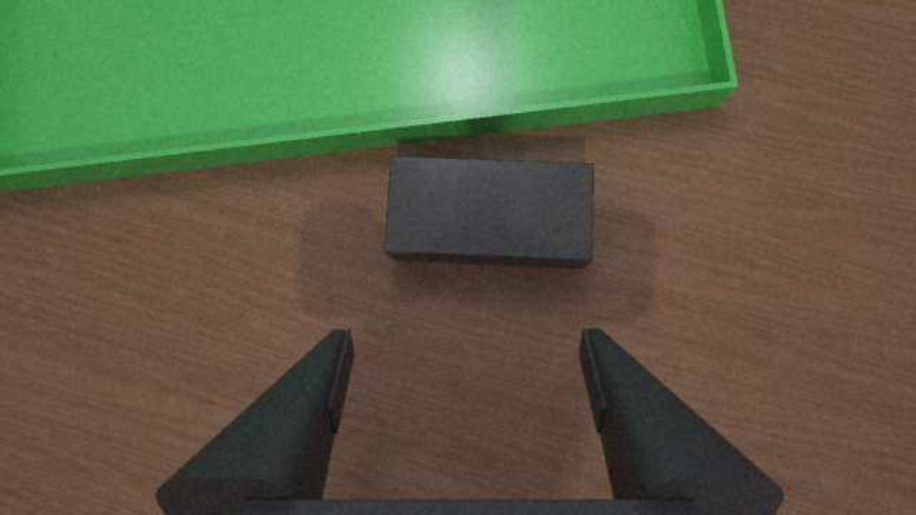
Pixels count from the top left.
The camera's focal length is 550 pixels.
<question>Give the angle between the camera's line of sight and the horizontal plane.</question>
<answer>Approximately 81 degrees</answer>
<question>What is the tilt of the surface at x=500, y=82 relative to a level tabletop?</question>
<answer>Approximately 0 degrees</answer>
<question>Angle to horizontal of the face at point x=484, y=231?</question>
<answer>Approximately 0 degrees</answer>
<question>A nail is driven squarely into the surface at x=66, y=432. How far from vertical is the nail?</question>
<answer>Approximately 0 degrees</answer>
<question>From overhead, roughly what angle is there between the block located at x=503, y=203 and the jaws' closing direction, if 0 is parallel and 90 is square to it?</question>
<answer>Approximately 3 degrees</answer>
